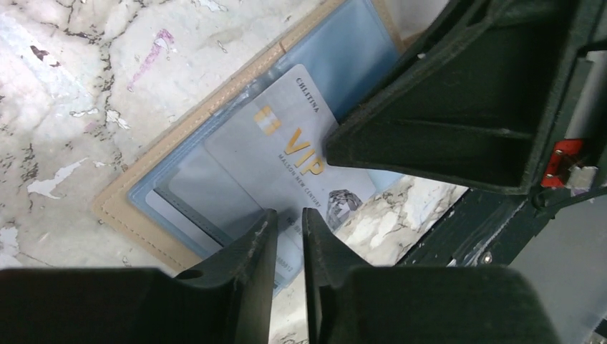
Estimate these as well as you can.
Input: Range to the spot at x=343, y=223?
[a] 8.9 centimetres
[b] 12.6 centimetres
[c] 24.9 centimetres
[d] 17.7 centimetres
Output: d
Input: Taking depth into account, what's the distance between the spot at x=73, y=117 and the spot at x=91, y=291?
[a] 16.7 centimetres
[b] 26.7 centimetres
[c] 42.8 centimetres
[d] 10.4 centimetres
Output: d
Input: Which lies at a shorter distance from the camera: the spot at x=91, y=291 or the spot at x=290, y=160?
[a] the spot at x=91, y=291
[b] the spot at x=290, y=160
Output: a
Input: If you measured straight from the spot at x=290, y=160 to the spot at x=356, y=70 with a ruler, what would you get?
[a] 2.9 centimetres
[b] 5.6 centimetres
Output: b
Input: How far off is the spot at x=301, y=201 from whoever took this picture?
[a] 10.1 centimetres
[b] 24.7 centimetres
[c] 15.8 centimetres
[d] 38.8 centimetres
Output: c
